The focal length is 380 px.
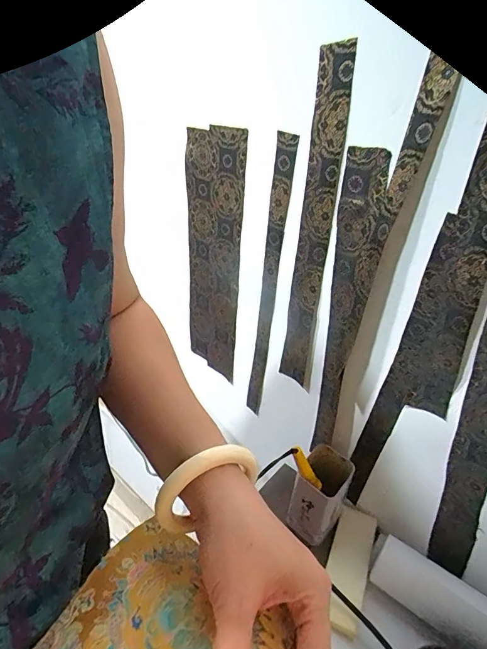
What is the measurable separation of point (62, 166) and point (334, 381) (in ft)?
1.36

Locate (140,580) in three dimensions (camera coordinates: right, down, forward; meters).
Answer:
(-0.070, 0.174, 0.258)

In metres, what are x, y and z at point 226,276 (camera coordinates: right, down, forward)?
(-0.027, -0.074, 0.585)

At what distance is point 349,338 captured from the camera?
0.45 m

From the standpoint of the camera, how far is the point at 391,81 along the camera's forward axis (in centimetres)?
35.6

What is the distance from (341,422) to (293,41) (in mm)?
464

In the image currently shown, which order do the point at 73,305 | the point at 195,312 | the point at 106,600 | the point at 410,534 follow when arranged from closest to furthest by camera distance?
the point at 73,305 < the point at 106,600 < the point at 410,534 < the point at 195,312

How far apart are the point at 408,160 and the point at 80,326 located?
31.4cm

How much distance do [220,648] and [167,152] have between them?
1.893ft

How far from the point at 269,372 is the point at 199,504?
359mm

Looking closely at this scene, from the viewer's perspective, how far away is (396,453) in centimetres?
49.3

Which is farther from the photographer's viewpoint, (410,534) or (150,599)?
(410,534)

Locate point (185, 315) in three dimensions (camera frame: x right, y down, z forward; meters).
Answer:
(-0.104, -0.016, 0.680)

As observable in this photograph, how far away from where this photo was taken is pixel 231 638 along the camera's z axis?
8.15 inches

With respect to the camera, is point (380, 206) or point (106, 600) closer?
point (106, 600)

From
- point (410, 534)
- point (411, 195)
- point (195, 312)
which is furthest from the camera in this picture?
point (195, 312)

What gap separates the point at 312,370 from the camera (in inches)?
21.04

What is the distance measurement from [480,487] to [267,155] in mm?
465

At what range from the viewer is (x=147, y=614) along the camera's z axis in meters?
0.24

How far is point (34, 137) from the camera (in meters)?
0.17

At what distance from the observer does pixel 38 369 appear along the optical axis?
0.605 feet

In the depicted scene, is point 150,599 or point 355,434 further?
point 355,434

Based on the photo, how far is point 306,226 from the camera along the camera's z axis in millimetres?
457
